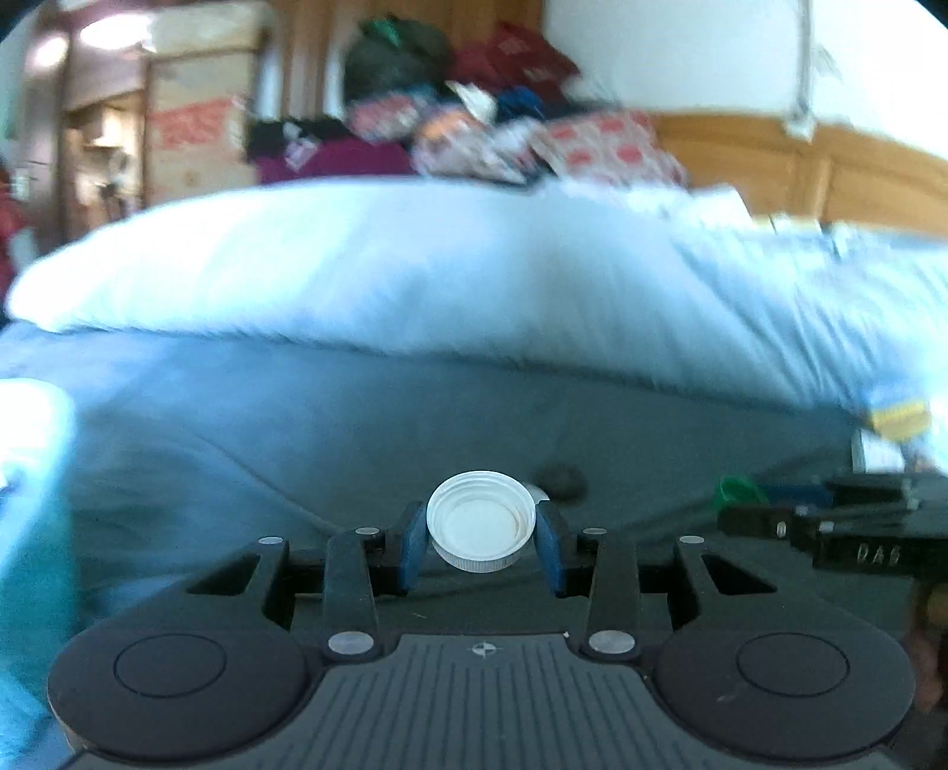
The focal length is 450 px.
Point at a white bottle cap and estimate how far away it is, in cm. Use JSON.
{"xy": [480, 522], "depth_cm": 14.0}
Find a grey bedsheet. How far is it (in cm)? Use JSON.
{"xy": [356, 439], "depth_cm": 37.9}
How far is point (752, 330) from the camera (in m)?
0.486
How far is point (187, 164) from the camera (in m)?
1.159
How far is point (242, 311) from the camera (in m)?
0.510
